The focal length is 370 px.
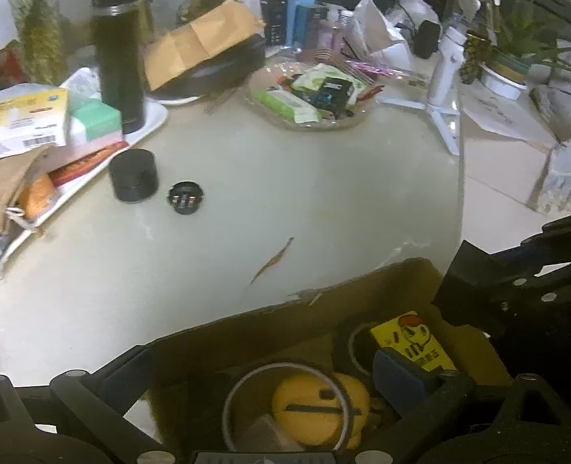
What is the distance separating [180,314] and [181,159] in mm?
241

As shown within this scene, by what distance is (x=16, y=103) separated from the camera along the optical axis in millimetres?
366

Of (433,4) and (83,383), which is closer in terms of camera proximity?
(83,383)

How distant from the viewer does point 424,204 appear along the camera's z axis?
46.8 centimetres

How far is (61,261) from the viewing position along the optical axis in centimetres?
33.5

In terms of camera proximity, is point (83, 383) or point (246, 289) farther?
point (246, 289)

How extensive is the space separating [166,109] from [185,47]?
105mm

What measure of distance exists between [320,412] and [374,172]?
0.356 m

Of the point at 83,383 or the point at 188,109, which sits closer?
the point at 83,383

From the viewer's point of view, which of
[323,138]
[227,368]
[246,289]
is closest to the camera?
[227,368]

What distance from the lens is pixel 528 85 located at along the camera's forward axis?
1.552 meters

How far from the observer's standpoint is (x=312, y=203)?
0.438 m

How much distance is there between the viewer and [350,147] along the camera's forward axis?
21.16 inches

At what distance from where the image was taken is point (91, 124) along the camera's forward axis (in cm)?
41.8

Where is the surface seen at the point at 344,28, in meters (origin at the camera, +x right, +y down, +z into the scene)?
(0.140, -0.470, 0.747)

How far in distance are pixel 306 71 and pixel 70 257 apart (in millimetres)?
539

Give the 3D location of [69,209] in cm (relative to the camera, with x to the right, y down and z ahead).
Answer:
(-25.8, -3.2, 38.8)

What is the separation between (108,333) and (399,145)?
1.631 feet

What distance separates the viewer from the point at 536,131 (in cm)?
122.4

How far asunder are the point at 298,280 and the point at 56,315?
0.783ft

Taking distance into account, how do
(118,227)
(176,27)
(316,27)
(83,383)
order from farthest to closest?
1. (316,27)
2. (176,27)
3. (118,227)
4. (83,383)

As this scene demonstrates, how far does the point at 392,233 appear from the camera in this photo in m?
0.419

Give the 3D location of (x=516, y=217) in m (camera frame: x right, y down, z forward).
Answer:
(0.918, -0.078, 1.255)
